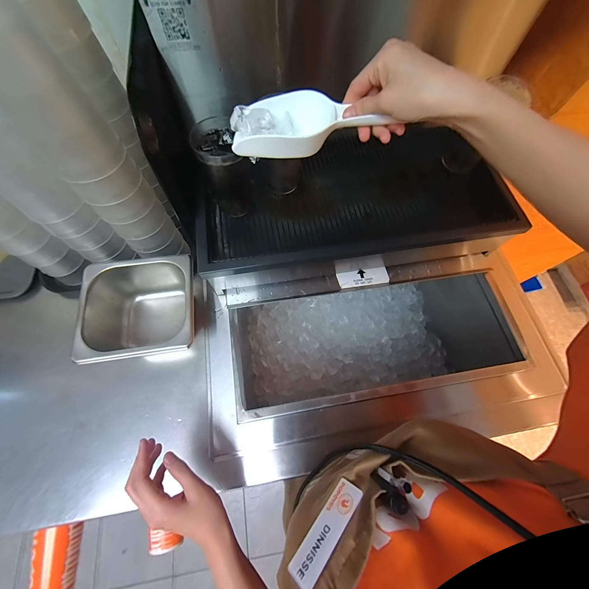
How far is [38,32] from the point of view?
0.237 meters

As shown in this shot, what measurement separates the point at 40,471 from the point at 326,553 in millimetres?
469

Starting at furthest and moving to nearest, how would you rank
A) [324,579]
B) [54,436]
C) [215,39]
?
[215,39], [54,436], [324,579]

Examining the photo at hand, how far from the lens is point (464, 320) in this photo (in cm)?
74.8

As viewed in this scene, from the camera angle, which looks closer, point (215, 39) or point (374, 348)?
point (215, 39)

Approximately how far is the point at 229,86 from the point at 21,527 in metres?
0.812

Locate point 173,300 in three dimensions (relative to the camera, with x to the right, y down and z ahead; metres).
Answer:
(-0.238, 0.013, 0.512)

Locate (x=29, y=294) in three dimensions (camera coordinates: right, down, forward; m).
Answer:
(-0.543, 0.000, 0.534)

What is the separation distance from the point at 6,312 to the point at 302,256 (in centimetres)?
74.4

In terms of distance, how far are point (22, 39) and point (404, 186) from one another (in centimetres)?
56.5

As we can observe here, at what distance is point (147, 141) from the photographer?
0.311 m

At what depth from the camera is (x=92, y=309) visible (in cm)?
42.6

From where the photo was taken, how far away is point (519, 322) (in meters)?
0.513

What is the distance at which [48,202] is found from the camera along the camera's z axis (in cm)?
35.6

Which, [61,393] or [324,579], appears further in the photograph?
[61,393]

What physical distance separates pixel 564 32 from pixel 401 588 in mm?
779

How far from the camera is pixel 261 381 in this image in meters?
0.634

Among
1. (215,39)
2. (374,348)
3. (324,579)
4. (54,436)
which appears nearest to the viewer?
(324,579)

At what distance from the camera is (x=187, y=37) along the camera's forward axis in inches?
14.08

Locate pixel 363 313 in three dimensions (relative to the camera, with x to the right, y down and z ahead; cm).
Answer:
(19.9, 5.4, 75.1)

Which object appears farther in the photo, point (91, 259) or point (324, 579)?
point (91, 259)

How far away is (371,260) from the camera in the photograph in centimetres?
53.8

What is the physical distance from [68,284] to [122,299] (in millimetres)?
152
